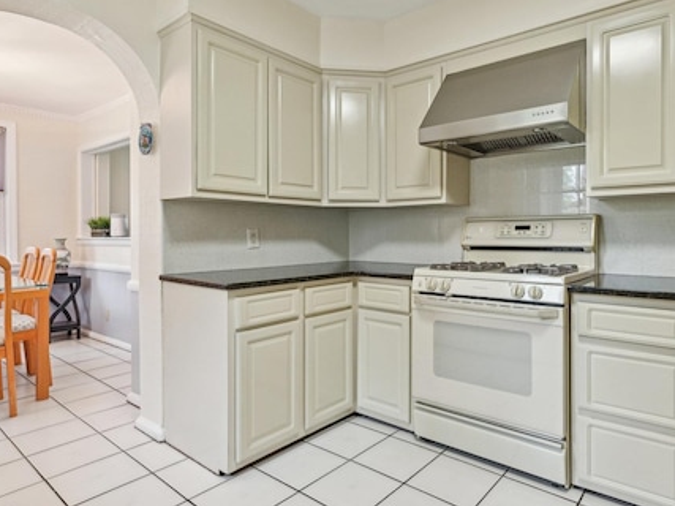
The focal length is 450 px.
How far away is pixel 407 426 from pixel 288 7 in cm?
255

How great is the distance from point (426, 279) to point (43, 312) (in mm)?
2732

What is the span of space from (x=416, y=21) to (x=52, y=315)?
450 centimetres

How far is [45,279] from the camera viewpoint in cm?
372

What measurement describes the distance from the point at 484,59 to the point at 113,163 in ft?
14.9

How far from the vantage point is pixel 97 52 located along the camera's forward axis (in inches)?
140

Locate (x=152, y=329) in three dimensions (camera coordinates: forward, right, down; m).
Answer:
(2.61, -1.00, 0.42)

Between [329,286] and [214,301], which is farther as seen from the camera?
[329,286]

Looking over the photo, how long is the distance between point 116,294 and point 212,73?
303 centimetres

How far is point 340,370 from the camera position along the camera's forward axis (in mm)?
2649

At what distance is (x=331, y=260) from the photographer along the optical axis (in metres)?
3.39

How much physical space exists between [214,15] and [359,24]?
98 centimetres

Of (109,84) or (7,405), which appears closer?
(7,405)

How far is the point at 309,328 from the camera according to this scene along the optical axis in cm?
247

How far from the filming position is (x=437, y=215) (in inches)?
117

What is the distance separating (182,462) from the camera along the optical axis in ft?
7.63

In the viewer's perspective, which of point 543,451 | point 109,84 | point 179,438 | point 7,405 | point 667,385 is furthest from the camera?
point 109,84

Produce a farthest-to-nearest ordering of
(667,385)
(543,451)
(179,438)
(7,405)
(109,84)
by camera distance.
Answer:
(109,84), (7,405), (179,438), (543,451), (667,385)

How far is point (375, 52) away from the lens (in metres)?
2.87

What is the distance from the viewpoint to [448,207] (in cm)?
291

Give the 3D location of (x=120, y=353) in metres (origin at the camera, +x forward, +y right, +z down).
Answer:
(4.39, -1.96, 0.91)

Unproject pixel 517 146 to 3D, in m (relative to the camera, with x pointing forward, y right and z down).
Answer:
(2.48, 1.06, -0.62)
